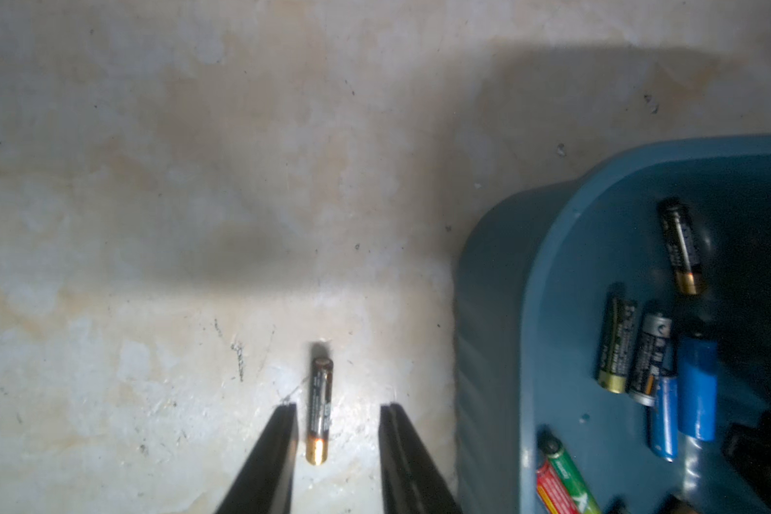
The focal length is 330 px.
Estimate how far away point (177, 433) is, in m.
0.146
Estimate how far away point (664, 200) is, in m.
0.163
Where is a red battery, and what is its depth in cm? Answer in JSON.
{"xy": [551, 490], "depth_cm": 15.0}
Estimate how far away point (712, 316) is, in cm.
17.3
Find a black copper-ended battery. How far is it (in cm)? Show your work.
Pixel: (321, 385)
Edge pixels: (316, 465), (323, 357)
Apparent span = sqrt((323 - 316)^2 + (465 - 357)^2) = 108 px
Physical span: about 4.6 cm
Distance from the camera = focal length * physical span / apparent span = 330 * 4.6 / 108 = 14.1 cm
